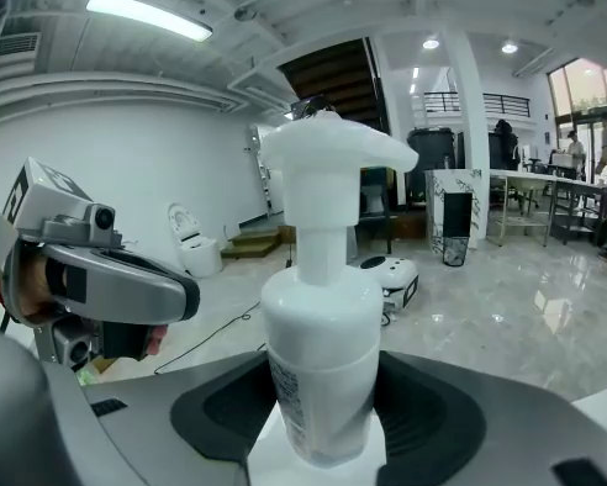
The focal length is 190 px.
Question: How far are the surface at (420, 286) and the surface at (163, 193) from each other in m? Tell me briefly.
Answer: 3.01 m

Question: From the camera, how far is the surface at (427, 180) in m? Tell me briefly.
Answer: Looks like 1.65 m.

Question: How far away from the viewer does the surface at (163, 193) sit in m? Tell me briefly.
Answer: Around 2.16 m.

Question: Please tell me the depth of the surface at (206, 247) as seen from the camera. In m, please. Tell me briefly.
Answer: The depth is 2.18 m.

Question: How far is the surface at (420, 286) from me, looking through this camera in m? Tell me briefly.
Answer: It's roughly 1.14 m from the lens.

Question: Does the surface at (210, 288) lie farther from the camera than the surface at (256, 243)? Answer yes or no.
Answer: No

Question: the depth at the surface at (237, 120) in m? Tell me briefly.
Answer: About 3.36 m.

